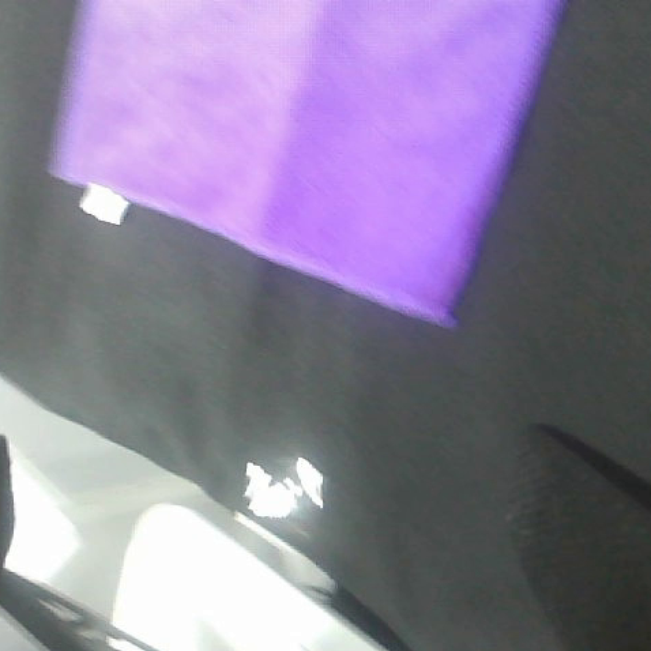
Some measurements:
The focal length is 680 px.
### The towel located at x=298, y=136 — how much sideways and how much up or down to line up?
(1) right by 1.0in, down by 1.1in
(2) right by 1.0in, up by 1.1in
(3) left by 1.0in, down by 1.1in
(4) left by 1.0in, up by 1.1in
(2)

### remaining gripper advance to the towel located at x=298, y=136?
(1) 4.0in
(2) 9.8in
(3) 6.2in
(2)

